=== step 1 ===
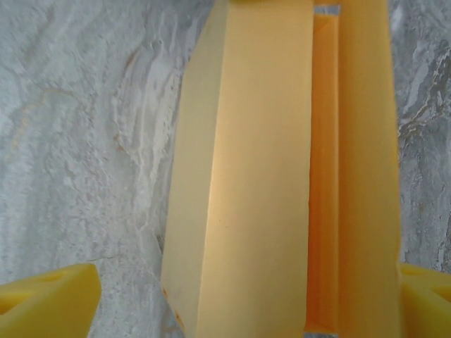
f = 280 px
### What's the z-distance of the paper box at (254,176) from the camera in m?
0.099 m.

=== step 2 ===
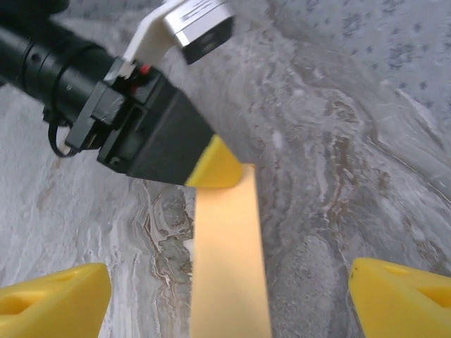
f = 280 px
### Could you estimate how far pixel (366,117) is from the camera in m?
0.400 m.

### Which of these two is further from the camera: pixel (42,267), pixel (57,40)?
Pixel (42,267).

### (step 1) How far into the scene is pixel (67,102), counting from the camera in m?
0.180 m.

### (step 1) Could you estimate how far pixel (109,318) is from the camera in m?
0.176 m.

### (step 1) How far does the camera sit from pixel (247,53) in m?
0.104 m.

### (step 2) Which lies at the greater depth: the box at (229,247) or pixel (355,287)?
The box at (229,247).

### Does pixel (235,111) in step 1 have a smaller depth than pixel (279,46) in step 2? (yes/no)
Yes.

